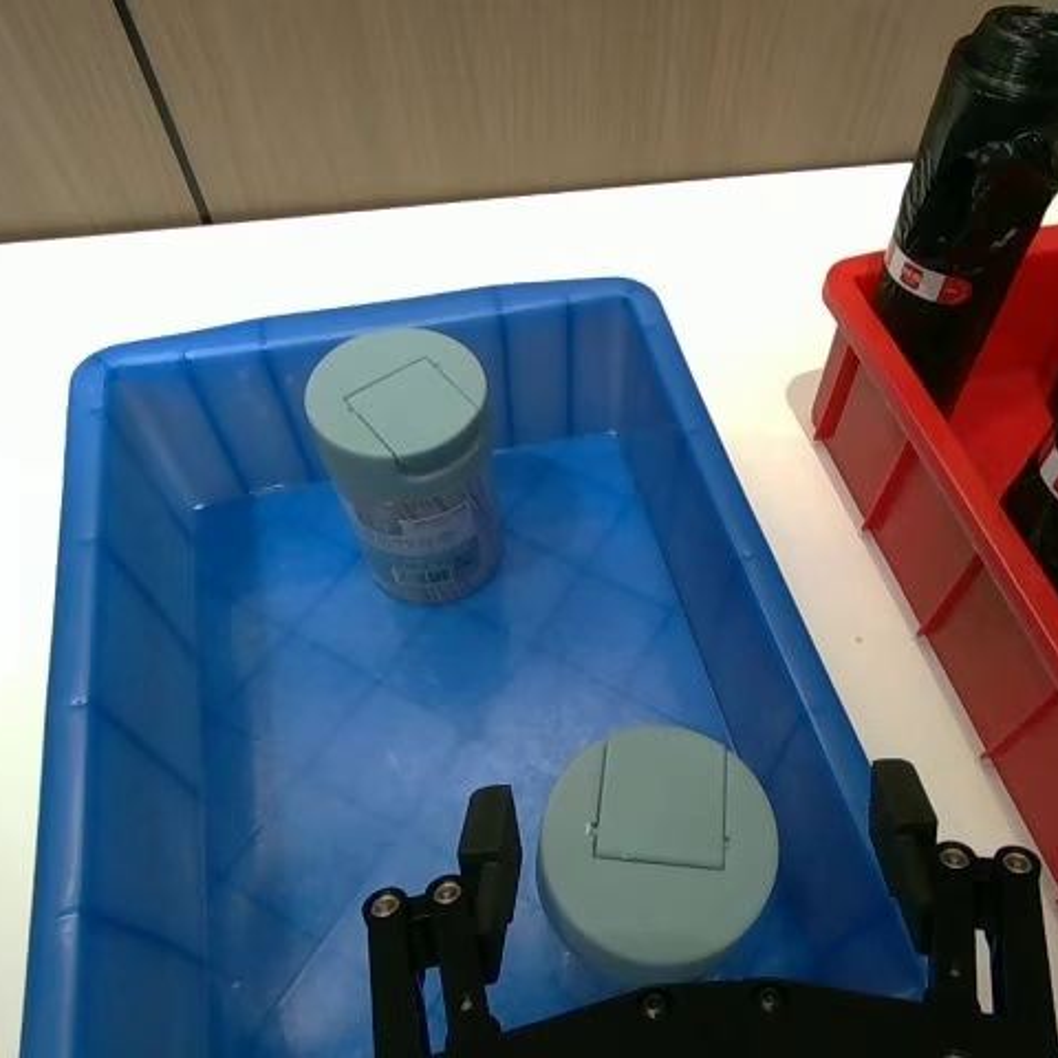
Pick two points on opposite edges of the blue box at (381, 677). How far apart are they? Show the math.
Actual size: about 17.4 cm
Opposite edges: (47, 716), (804, 629)
Size in the image = sqrt((804 - 47)^2 + (716 - 629)^2) = 762 px
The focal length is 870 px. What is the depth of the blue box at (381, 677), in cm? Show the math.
Depth = focal length * actual size / size in the image = 870 * 17.4 / 762 = 19.9 cm
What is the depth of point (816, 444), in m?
0.354
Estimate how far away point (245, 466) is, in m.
0.296
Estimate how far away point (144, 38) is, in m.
0.324
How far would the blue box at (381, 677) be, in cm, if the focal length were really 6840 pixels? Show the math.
Depth = focal length * actual size / size in the image = 6840 * 17.4 / 762 = 156.2 cm
